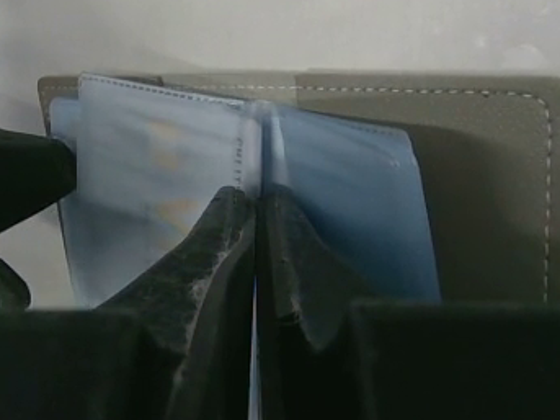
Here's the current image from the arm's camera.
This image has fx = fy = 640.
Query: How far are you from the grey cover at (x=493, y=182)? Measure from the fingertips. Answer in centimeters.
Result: 5.5 cm
